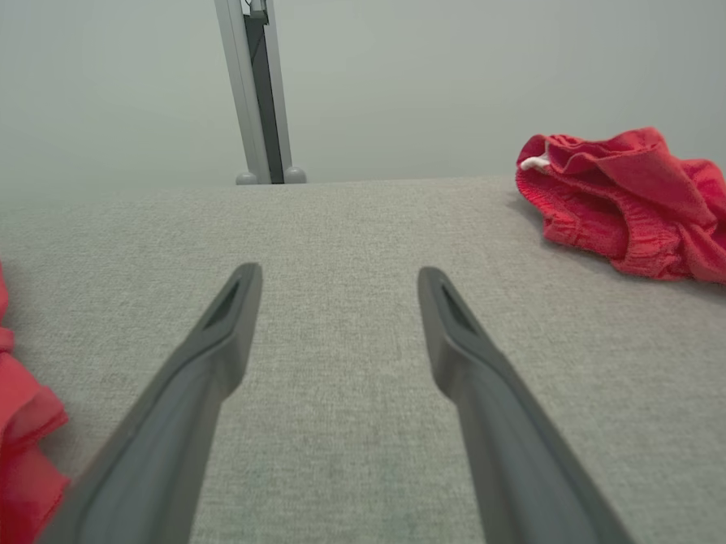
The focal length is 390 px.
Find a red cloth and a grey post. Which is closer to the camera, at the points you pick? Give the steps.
Red cloth: pixel (663, 203), depth ≈ 20.3 cm
Grey post: pixel (257, 72), depth ≈ 61.9 cm
Compare the depths: 20.3 < 61.9
Answer: red cloth
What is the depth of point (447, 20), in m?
0.562
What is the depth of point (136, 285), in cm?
23.6
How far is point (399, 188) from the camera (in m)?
0.353
